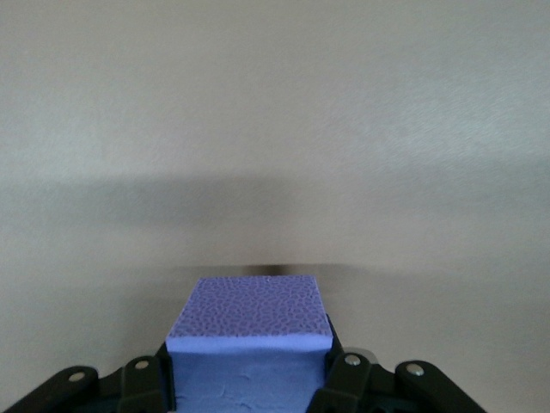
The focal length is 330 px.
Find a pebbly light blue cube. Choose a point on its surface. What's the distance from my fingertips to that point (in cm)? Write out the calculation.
Where the fingertips would meet: at (255, 329), depth ≈ 16.4 cm
Pebbly light blue cube: at (249, 342), depth ≈ 11.5 cm
Forward = object depth − fingertip depth = 11.5 − 16.4 = -4.9 cm
Right of the fingertips ≈ 0.1 cm
Down from the fingertips ≈ -1.3 cm
Straight-line distance = √(forward² + right² + down²) = √((-4.9)² + 0.1² + (-1.3)²) = 5.1 cm
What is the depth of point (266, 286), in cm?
15.6
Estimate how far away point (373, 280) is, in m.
0.203
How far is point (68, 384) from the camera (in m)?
0.101
